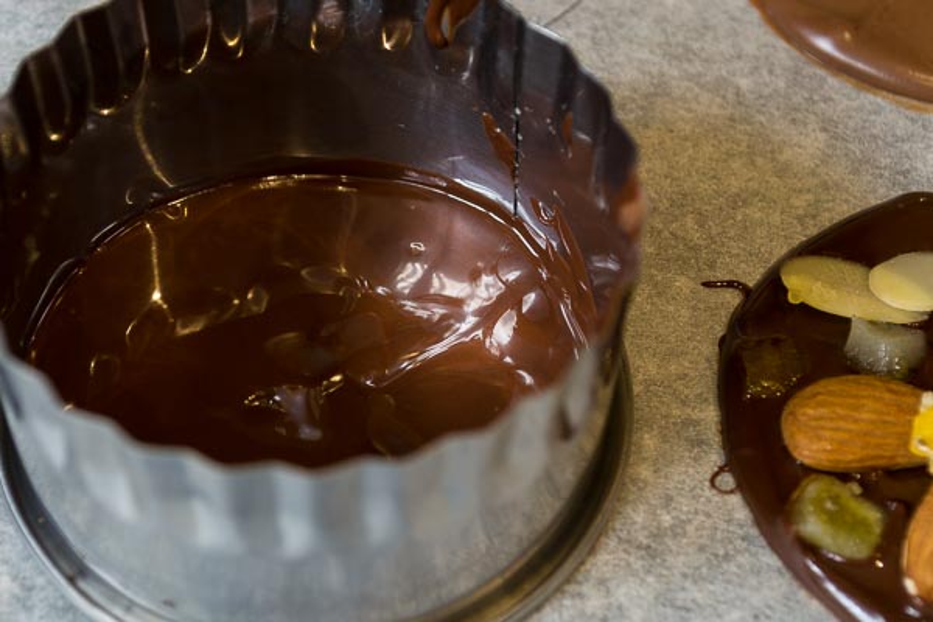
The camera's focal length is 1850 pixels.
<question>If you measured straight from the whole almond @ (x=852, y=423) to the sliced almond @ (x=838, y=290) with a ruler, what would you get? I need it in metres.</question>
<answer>0.029 metres</answer>
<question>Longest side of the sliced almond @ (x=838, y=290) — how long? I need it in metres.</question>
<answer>0.023 metres</answer>
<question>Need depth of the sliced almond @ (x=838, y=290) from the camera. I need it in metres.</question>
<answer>0.288 metres</answer>
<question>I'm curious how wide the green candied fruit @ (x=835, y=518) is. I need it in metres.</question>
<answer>0.010 metres</answer>
